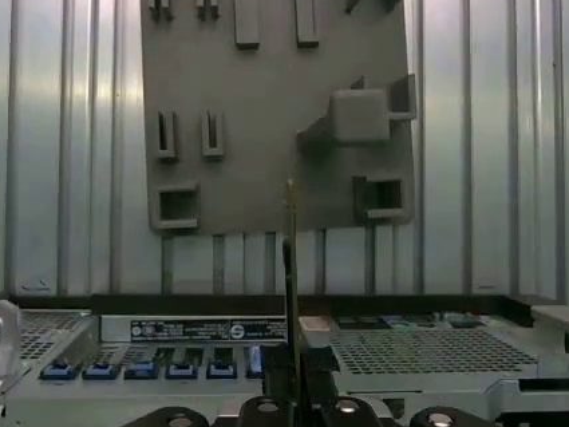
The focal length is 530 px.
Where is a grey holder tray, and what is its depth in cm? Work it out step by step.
Pixel: (275, 59)
Opposite edges: (145, 97), (412, 86)
Span in pixels = sqrt((412 - 145)^2 + (97 - 86)^2) = 267 px
Actual span ≈ 19.9 cm
Distance = focal length * actual span / span in pixels = 530 * 19.9 / 267 = 39.5 cm
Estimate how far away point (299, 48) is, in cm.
41.3
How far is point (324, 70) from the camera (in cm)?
41.4
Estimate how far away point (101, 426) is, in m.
0.236
